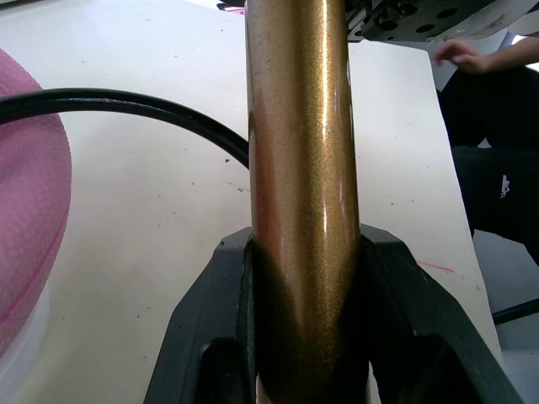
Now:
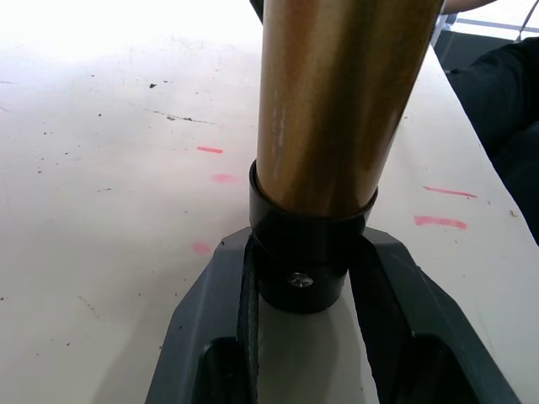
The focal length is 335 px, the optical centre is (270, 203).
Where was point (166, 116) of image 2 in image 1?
[237, 188]
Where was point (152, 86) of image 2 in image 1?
[226, 160]
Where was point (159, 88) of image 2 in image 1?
[231, 163]
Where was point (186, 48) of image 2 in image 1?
hidden
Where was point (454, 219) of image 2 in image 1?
hidden
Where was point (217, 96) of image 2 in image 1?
hidden
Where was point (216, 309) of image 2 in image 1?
on the gripper
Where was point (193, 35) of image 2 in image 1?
hidden
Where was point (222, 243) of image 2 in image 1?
on the gripper
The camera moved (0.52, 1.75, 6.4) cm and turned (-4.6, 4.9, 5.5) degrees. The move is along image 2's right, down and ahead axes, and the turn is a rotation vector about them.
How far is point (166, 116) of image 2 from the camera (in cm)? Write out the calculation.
In image 1: (237, 188)
Lens distortion: small
Corrected for the turn = (237, 188) rotated by (4.6, -4.9, -5.5) degrees = (205, 165)
Parallax in y = 165 - 116 = 49 px
Pixels from centre = 165 - 203 = -38 px
Depth = (focal length * move down - pixels from centre * move ahead) / parallax = (335 * 1.75 - (-38) * 6.4) / 49 = (586.25 - (-243.2)) / 49 = 829.45 / 49 = 16.9 cm
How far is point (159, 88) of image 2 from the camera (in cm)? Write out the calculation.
In image 1: (231, 163)
Lens distortion: small
Corrected for the turn = (231, 163) rotated by (4.6, -4.9, -5.5) degrees = (196, 140)
Parallax in y = 140 - 88 = 52 px
Pixels from centre = 140 - 203 = -63 px
Depth = (focal length * move down - pixels from centre * move ahead) / parallax = (335 * 1.75 - (-63) * 6.4) / 52 = (586.25 - (-403.2)) / 52 = 989.45 / 52 = 19.0 cm
